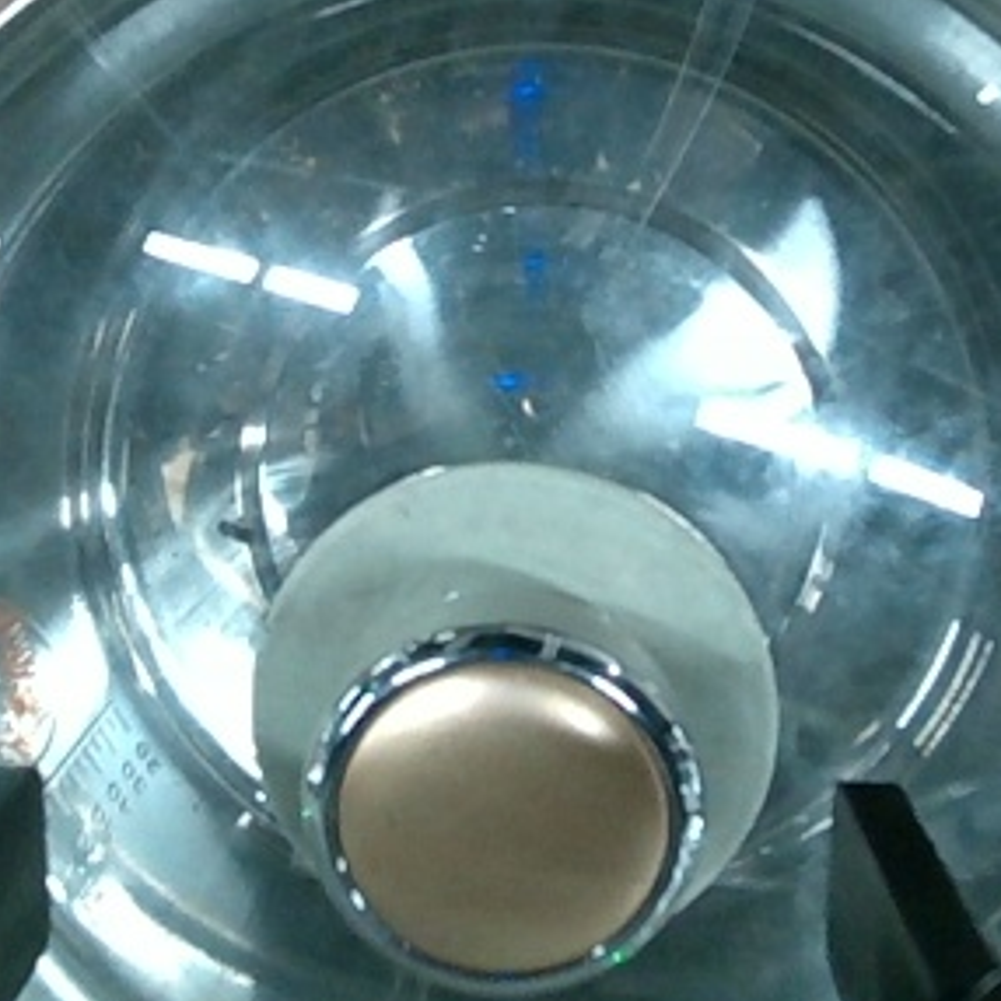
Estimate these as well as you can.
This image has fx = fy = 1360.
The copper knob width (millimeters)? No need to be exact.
roughly 36 mm

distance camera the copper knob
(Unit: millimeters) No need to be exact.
roughly 148 mm

